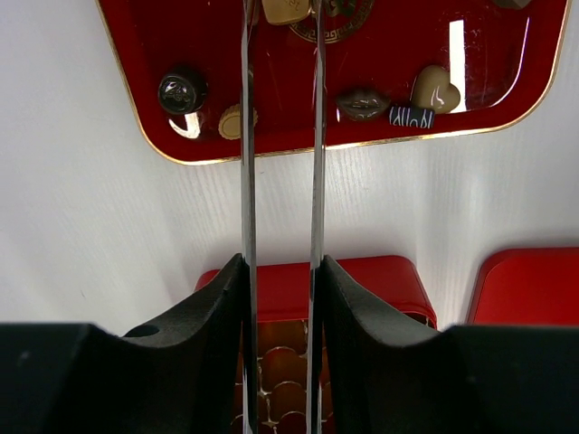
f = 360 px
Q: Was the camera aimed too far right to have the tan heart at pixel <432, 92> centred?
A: no
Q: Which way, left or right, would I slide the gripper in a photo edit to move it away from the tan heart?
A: left
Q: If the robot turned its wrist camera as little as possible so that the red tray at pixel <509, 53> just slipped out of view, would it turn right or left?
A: left
